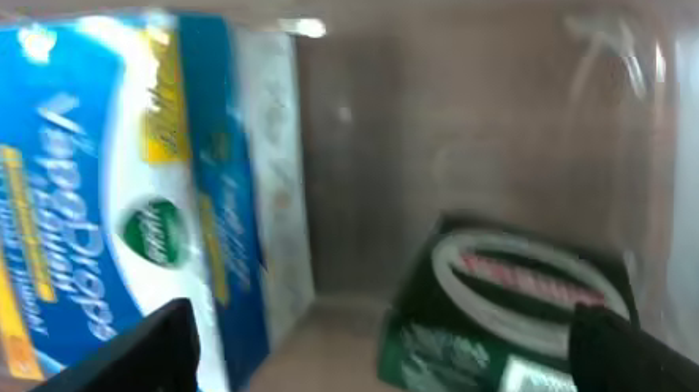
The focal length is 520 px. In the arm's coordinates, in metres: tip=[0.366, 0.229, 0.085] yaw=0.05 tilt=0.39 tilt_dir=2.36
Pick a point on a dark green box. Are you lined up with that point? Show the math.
Dark green box: at (521, 320)
Going straight down, the gripper lands at: (470, 197)
Offset right in the image ≈ 0.022 m
Offset up in the image ≈ -0.016 m
Image right, in the arm's axes = (cos(yaw), sin(yaw)) = (cos(0.05), sin(0.05)) = (0.999, 0.050)
Image up, in the arm's axes = (-sin(yaw), cos(yaw)) = (-0.050, 0.999)
Move = offset right * image right + offset up * image up = 0.022 * (0.999, 0.050) + (-0.016) * (-0.050, 0.999) = (0.023, -0.015) m
Goal = tip + move = (0.366, 0.229) + (0.023, -0.015) = (0.389, 0.214) m
Length of the move = sqrt(0.023^2 + (-0.015)^2) = 0.027 m
Lined up (within 0.02 m)? 0.027 >= 0.02, so no
